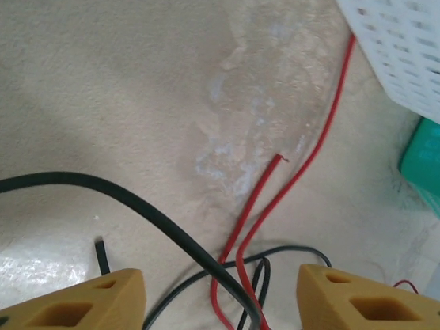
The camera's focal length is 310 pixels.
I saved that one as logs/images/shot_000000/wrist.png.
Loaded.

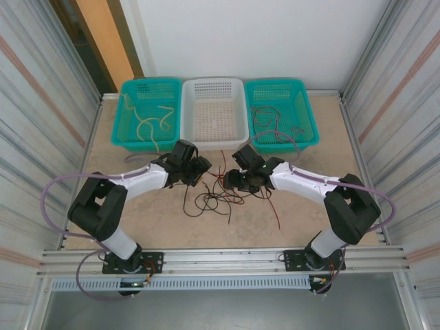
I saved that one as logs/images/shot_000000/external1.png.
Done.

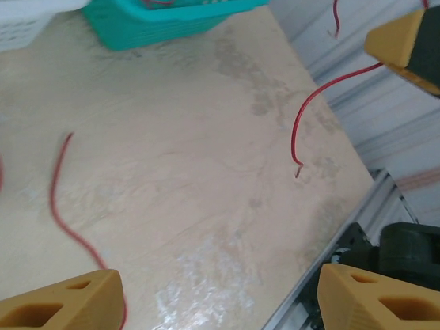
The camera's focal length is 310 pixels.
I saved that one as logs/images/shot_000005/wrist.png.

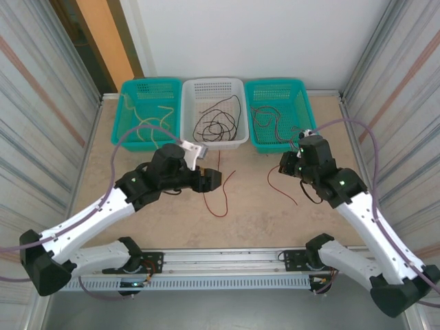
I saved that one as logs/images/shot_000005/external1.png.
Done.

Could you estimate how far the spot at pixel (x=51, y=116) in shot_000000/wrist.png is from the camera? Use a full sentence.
Measured from the camera, the spot at pixel (x=51, y=116) in shot_000000/wrist.png is 92 mm away.
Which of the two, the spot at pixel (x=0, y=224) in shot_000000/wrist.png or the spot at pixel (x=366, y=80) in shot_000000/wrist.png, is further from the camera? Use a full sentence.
Between the spot at pixel (x=0, y=224) in shot_000000/wrist.png and the spot at pixel (x=366, y=80) in shot_000000/wrist.png, the object deeper in the scene is the spot at pixel (x=366, y=80) in shot_000000/wrist.png.
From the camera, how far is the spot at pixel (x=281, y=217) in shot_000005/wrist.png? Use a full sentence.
The z-distance from the camera to the spot at pixel (x=281, y=217) in shot_000005/wrist.png is 449 mm.
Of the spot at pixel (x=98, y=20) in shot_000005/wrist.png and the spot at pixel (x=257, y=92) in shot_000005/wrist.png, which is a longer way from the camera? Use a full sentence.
Measured from the camera, the farther of the spot at pixel (x=98, y=20) in shot_000005/wrist.png and the spot at pixel (x=257, y=92) in shot_000005/wrist.png is the spot at pixel (x=257, y=92) in shot_000005/wrist.png.
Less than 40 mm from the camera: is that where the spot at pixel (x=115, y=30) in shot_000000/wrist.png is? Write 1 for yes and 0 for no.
0
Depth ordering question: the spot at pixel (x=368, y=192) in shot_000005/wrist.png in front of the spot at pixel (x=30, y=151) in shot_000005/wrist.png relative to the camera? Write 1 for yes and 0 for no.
0
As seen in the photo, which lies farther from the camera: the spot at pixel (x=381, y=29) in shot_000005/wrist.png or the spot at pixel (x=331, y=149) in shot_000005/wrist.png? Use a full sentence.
Out of the spot at pixel (x=381, y=29) in shot_000005/wrist.png and the spot at pixel (x=331, y=149) in shot_000005/wrist.png, the one further from the camera is the spot at pixel (x=331, y=149) in shot_000005/wrist.png.
